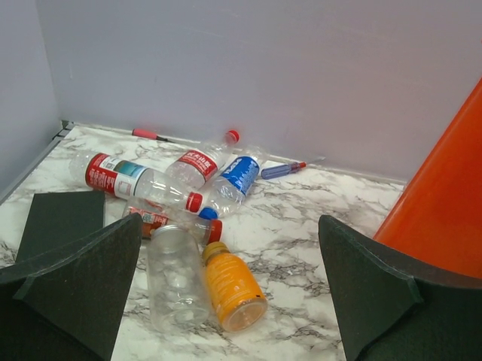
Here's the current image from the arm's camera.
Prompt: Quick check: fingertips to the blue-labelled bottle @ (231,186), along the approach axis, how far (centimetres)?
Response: around 26.6 cm

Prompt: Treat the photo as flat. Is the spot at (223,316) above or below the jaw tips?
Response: below

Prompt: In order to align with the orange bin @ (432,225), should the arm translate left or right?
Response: right

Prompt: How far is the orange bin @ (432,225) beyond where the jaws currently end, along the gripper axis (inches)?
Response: around 4.3 in

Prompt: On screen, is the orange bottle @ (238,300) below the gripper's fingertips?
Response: yes

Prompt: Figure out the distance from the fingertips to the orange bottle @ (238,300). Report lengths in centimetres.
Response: around 23.1 cm

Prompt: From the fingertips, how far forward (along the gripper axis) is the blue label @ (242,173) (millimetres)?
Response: around 297 mm

